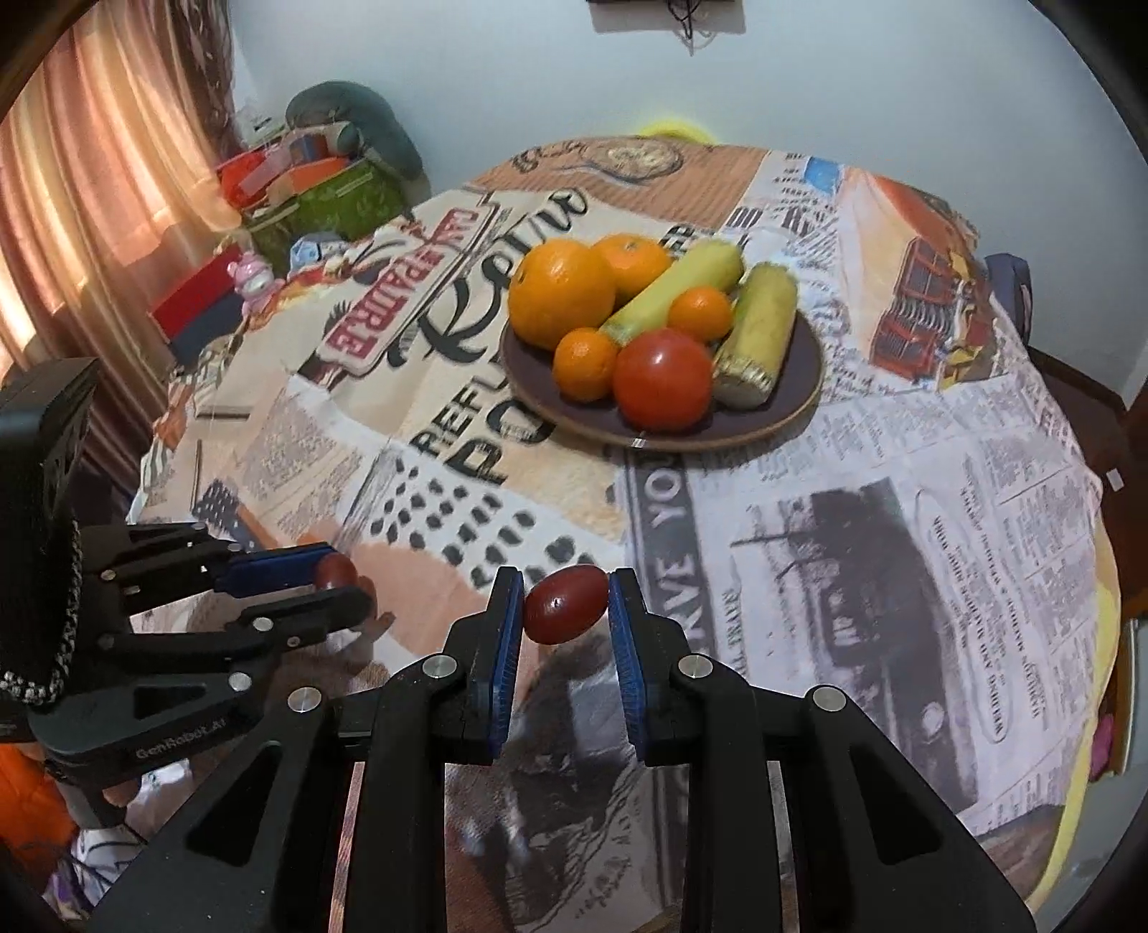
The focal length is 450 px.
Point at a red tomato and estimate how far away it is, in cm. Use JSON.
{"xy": [664, 374], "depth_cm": 18.8}
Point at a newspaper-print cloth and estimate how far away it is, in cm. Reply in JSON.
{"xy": [906, 552], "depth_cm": 15.7}
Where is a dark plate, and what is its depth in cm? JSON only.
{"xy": [528, 367], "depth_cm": 25.0}
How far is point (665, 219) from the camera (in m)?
0.38
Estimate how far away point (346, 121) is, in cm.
100.7
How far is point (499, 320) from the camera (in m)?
0.30
